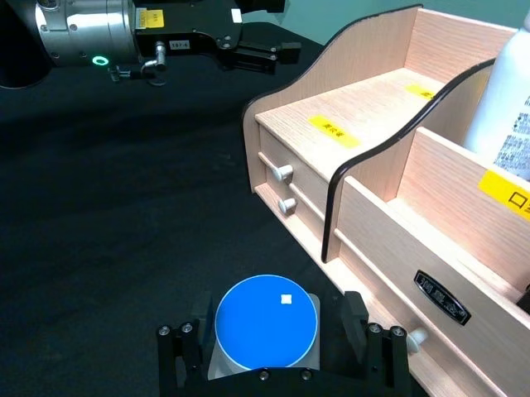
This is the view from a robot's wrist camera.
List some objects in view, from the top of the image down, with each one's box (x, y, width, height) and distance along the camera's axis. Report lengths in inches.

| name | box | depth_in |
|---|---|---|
| wooden desktop organizer | [243, 7, 287, 390] | 7.8 |
| white bottle | [463, 12, 67, 168] | 6.7 |

